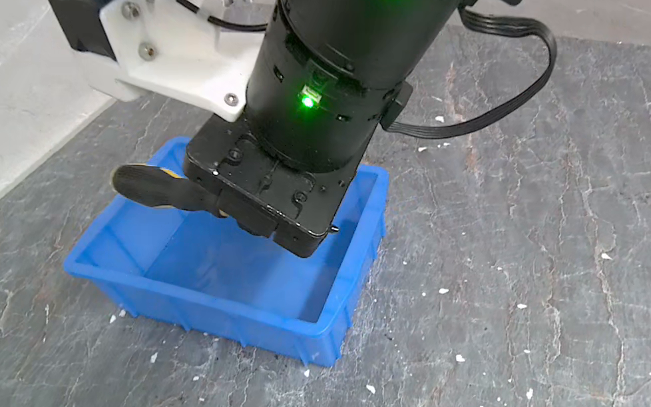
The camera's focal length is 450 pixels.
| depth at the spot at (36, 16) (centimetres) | 54.3 |
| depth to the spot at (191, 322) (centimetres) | 33.1 |
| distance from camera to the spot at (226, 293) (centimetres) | 36.3 |
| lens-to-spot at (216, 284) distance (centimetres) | 37.1 |
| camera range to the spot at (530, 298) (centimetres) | 30.5 |
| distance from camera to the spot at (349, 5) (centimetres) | 14.3 |
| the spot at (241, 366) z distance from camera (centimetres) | 32.1 |
